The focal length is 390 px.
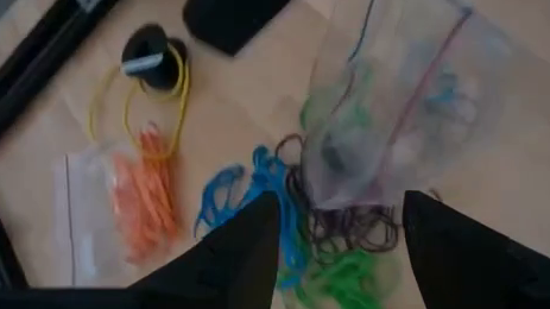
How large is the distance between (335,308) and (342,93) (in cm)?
19.8

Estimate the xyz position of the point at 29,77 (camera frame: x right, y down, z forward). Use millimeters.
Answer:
(-339, -107, 560)

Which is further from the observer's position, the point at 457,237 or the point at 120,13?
the point at 120,13

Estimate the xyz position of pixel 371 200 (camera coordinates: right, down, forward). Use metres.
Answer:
(0.086, 0.041, 0.337)

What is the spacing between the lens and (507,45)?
0.315m

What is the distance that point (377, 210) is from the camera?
33.4 centimetres

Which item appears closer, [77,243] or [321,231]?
[321,231]

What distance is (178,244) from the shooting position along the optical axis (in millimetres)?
418

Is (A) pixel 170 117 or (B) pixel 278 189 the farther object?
(A) pixel 170 117

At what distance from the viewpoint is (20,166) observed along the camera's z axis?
1.807ft

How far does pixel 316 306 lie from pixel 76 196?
12.28 inches

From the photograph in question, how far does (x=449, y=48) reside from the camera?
1.101ft

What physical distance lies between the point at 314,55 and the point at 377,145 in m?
0.119

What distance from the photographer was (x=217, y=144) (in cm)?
42.3

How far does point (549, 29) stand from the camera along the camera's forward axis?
0.303 m

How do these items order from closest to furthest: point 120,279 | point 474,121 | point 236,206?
point 474,121
point 236,206
point 120,279

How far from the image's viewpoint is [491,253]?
0.218ft

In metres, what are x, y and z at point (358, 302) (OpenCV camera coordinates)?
(0.070, 0.124, 0.320)

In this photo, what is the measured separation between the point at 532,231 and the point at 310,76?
0.242 m

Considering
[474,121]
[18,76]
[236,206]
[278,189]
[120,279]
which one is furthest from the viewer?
[18,76]

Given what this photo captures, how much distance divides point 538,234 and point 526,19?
7.26 inches

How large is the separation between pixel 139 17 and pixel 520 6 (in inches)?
17.51

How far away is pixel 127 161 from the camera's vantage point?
43.9 centimetres
